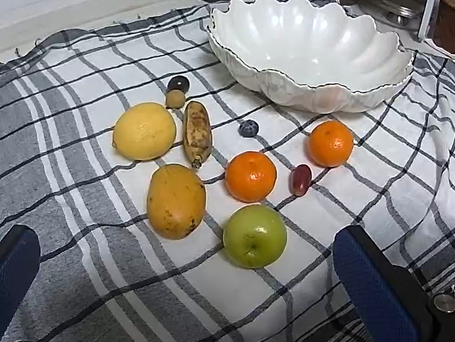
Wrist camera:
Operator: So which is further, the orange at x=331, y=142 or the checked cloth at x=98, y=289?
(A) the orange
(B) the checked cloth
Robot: (A) the orange
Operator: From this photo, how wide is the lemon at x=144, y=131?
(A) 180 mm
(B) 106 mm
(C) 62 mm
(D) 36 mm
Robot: (C) 62 mm
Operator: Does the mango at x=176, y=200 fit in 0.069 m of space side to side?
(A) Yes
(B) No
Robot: (A) Yes
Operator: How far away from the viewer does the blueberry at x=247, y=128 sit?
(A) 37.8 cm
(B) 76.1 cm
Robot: (A) 37.8 cm
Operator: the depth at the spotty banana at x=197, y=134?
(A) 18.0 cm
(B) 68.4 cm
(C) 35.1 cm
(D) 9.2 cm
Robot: (C) 35.1 cm
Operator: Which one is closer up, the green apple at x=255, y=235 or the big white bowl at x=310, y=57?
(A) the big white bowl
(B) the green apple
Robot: (B) the green apple
